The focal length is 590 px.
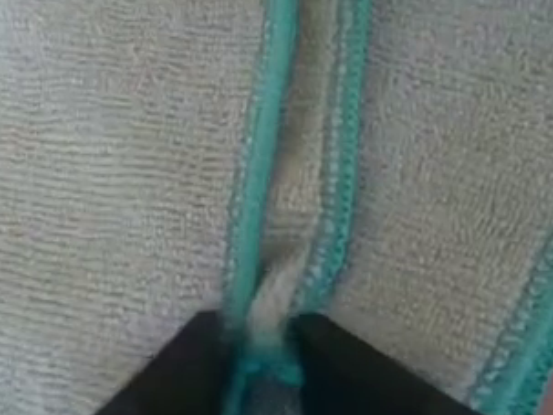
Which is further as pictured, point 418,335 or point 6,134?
point 6,134

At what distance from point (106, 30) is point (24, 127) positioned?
28mm

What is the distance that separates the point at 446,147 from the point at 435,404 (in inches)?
2.31

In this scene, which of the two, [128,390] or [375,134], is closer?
[128,390]

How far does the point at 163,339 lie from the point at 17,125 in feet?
0.20

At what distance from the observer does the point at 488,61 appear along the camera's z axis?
121 mm

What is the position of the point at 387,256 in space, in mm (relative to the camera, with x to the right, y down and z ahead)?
(20, 9, 113)

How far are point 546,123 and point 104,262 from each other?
0.289 ft

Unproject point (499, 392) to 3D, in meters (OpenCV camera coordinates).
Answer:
(0.038, 0.032, 0.104)

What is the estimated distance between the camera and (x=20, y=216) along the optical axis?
0.12 m

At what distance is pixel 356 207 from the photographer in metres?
0.12

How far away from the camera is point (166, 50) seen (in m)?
0.13

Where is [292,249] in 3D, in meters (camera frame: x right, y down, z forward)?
(0.003, 0.008, 0.113)

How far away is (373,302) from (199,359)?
4.0cm

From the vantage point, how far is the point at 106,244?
11.8 cm

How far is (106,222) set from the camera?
11.9 cm

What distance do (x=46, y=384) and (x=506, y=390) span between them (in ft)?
0.28

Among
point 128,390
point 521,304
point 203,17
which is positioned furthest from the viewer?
point 203,17

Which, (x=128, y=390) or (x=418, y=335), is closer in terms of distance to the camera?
(x=128, y=390)

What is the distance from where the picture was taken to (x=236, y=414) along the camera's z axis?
0.345ft

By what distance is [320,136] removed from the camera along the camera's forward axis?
118 mm

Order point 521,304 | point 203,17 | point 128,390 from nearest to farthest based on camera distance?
1. point 128,390
2. point 521,304
3. point 203,17

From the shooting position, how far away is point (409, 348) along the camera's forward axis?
10.7 cm
